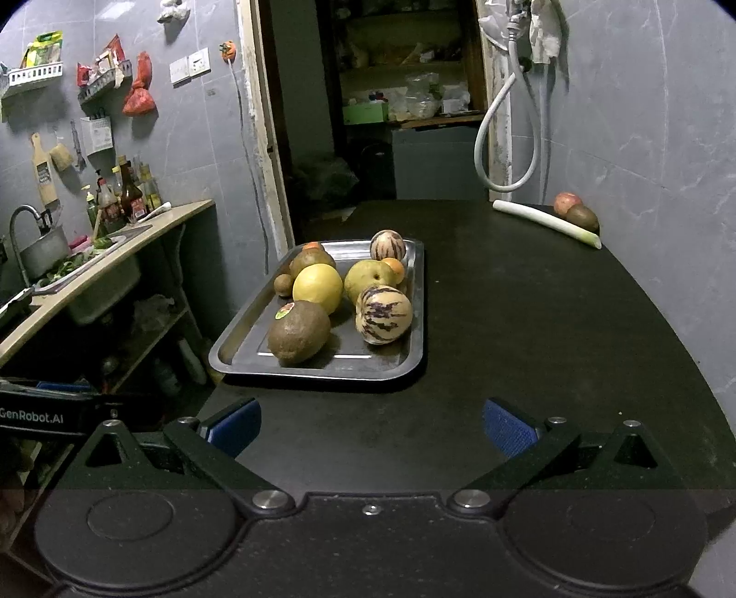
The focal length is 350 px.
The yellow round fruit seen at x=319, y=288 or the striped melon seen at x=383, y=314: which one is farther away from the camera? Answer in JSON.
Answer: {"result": "yellow round fruit"}
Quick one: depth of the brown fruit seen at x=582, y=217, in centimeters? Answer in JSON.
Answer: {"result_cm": 51.5}
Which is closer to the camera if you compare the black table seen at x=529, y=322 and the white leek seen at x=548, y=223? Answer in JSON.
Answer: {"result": "black table"}
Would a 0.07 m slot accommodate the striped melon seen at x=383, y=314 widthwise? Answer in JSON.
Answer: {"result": true}
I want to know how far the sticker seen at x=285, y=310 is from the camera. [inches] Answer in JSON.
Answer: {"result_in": 12.3}
